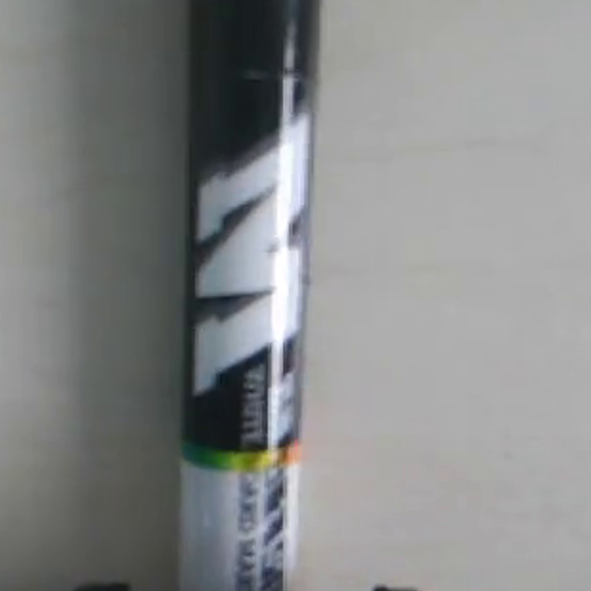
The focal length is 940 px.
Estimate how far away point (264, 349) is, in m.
0.109
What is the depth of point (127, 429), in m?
0.125
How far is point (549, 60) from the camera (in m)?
0.119
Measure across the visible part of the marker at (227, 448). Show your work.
Real size ~ 1.4 cm
Opposite edges: (184, 448), (298, 450)
Apparent size = sqrt((298 - 184)**2 + (450 - 448)**2) = 114 px
